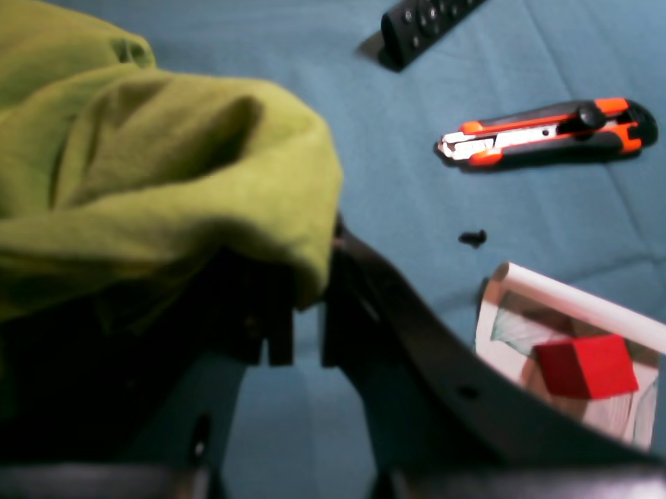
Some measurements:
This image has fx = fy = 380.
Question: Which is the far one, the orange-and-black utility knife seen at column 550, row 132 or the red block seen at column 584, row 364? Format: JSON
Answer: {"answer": "orange-and-black utility knife"}

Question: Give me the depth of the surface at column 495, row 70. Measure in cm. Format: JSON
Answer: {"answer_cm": 29.7}

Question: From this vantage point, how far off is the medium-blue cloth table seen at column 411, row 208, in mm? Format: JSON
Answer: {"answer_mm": 253}

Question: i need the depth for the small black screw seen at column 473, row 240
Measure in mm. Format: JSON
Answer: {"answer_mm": 255}

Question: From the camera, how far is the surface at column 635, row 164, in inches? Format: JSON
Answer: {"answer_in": 11.6}

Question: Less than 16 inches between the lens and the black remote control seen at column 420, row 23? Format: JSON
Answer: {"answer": true}

